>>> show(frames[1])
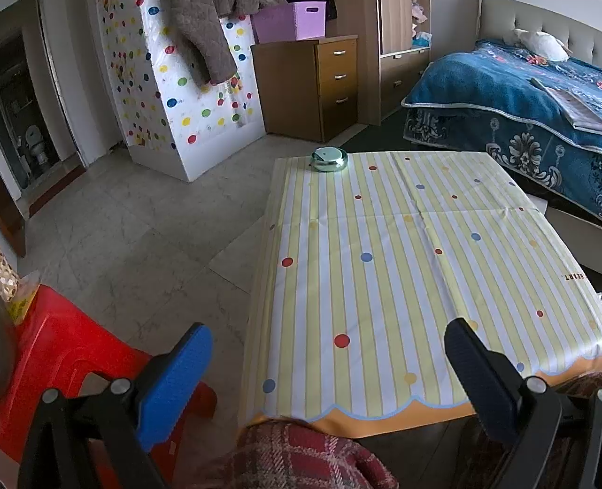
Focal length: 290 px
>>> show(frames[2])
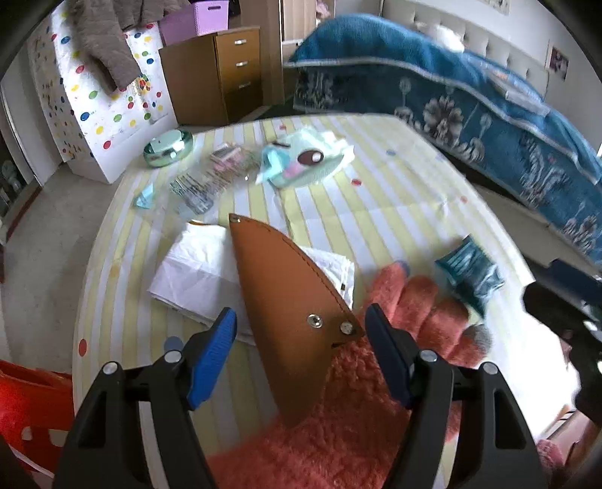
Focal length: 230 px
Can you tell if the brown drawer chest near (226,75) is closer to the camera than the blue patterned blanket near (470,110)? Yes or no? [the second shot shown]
No.

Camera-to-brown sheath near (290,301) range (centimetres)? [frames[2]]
Looks like 12.0 cm.

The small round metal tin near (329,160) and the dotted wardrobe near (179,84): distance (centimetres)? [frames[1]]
Roughly 109.4 cm in a straight line.

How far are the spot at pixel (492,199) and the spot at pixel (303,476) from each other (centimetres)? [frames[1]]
Approximately 46.2 cm.

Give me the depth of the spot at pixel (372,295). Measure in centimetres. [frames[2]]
13.4 cm or so.

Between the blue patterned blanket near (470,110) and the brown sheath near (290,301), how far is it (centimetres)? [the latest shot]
approx 48.9 cm

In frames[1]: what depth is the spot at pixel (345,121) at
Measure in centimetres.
Around 158.9 cm.

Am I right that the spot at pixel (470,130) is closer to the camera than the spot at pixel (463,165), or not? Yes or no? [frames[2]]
Yes.

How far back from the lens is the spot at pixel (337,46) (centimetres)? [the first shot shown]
Its depth is about 123.3 cm.

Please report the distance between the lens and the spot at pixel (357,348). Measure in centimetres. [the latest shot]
It's roughly 11.3 cm from the lens.

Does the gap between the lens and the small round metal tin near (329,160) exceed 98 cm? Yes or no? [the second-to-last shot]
No.

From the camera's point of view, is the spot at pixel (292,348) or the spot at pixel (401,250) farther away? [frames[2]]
The spot at pixel (401,250) is farther.

